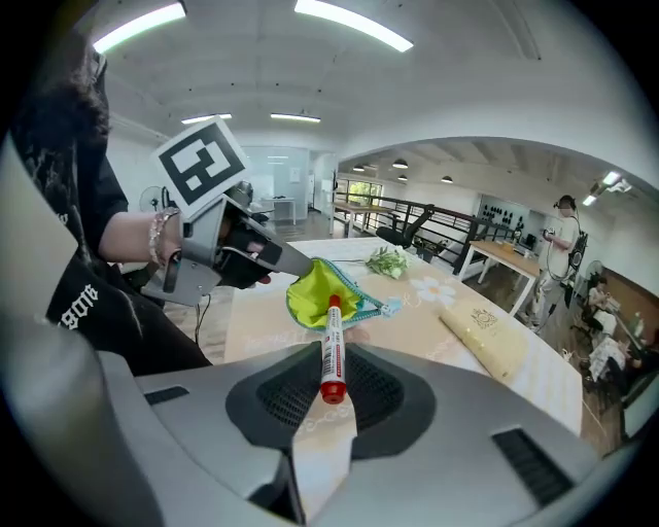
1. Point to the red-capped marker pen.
[332, 346]
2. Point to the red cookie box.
No red cookie box in view
